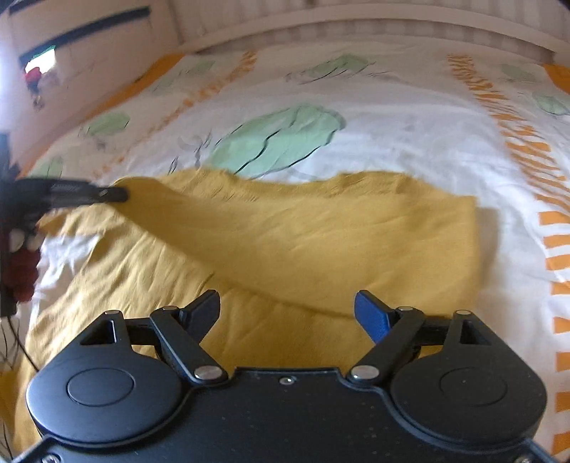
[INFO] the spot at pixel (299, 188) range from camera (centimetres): 29
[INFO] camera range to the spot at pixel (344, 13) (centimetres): 76
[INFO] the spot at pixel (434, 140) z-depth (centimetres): 31
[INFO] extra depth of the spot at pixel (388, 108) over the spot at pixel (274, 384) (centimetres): 36
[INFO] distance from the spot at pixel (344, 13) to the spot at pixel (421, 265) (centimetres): 107
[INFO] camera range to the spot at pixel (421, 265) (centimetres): 18
